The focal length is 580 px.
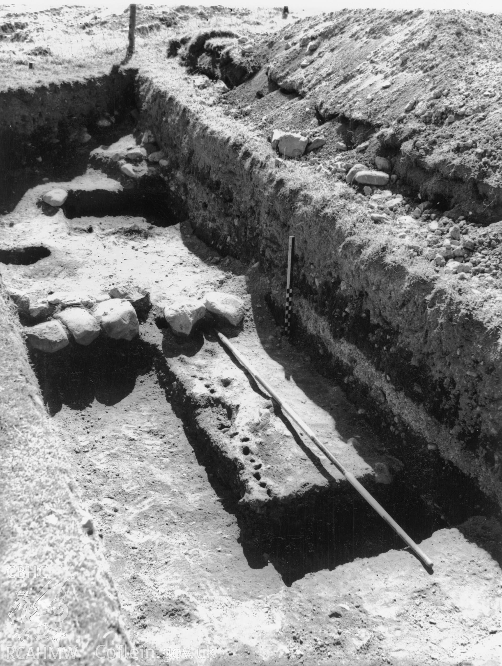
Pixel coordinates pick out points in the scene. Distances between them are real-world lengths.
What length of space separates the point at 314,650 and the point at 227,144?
6675 millimetres

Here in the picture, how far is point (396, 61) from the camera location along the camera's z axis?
841 centimetres

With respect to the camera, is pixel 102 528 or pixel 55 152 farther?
pixel 55 152

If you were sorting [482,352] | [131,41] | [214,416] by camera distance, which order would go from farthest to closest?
[131,41]
[214,416]
[482,352]

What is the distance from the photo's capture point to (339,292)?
646 cm

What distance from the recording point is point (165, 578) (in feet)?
16.0

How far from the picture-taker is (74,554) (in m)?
3.58

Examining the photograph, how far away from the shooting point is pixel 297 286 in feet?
23.4

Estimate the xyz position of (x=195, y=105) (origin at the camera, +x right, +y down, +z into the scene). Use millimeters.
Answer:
(-928, -3837, 9711)

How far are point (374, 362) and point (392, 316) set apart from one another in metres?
0.54

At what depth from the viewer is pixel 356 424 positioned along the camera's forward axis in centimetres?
597

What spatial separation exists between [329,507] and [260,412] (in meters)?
1.18

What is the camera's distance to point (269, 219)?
7.55 m

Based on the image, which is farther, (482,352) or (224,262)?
(224,262)

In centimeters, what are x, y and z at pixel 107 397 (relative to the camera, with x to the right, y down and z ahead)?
(-167, 75, 669)

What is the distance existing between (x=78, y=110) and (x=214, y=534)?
27.7ft

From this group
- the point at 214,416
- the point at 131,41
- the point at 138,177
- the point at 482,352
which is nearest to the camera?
the point at 482,352

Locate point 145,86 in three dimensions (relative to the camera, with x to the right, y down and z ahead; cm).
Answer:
(-199, -466, 1087)

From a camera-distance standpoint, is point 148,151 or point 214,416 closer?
point 214,416

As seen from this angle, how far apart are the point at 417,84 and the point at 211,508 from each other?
6094mm

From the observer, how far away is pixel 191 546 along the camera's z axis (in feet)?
17.0

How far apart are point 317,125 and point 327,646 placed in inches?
272

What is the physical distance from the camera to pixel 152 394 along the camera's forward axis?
6.79 metres
